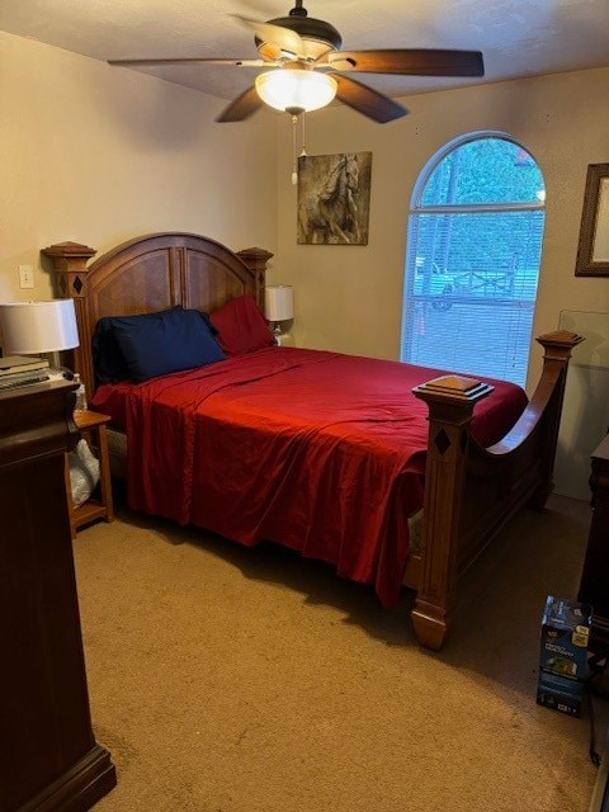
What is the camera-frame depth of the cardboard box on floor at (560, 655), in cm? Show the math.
Edge pixels: (568, 600), (560, 712)
Physical span across the line of sight ~ 36.1 cm
Apparent span = sqrt((568 - 560)**2 + (712 - 600)**2) = 112 px
Focal length ~ 560 px
Distance from the camera = focal length * physical span / apparent span = 560 * 36.1 / 112 = 180.5 cm
